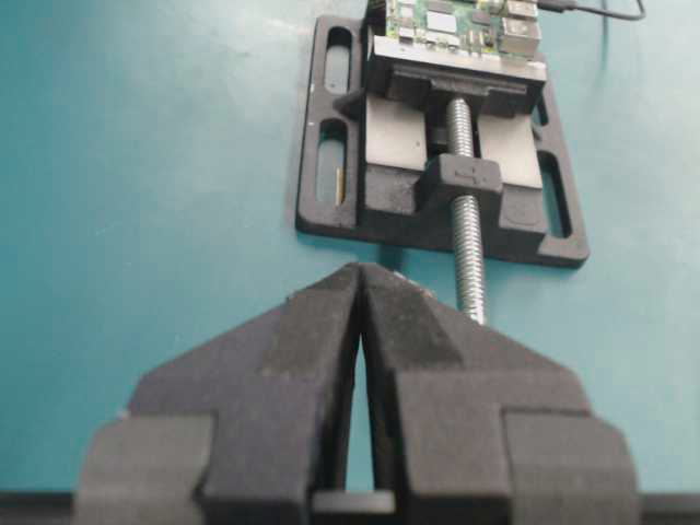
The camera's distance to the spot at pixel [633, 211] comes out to 43.3 centimetres.
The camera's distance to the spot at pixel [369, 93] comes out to 41.1 centimetres.
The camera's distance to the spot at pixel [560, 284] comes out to 38.5 centimetres.
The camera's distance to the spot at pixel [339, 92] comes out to 45.6 centimetres.
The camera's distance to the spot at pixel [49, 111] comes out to 39.8 centimetres.
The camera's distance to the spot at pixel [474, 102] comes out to 40.0 centimetres.
